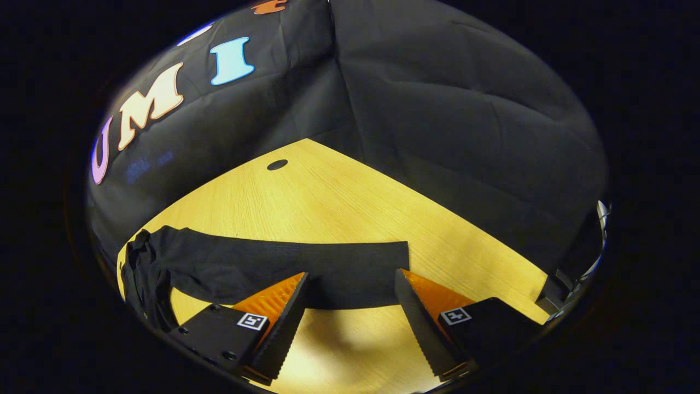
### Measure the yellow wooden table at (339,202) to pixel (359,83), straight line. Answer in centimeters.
68.1

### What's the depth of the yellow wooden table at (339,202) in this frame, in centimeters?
24.4

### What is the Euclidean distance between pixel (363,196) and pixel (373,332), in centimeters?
19.0

